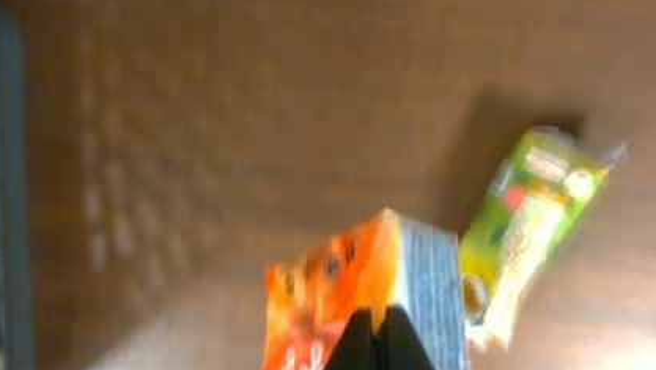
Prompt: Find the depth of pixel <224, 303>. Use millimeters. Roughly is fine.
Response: 396 mm

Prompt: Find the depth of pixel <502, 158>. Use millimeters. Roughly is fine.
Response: 348 mm

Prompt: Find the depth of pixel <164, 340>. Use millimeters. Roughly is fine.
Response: 408 mm

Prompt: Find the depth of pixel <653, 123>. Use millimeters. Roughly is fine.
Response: 329 mm

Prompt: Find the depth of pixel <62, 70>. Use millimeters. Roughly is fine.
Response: 385 mm

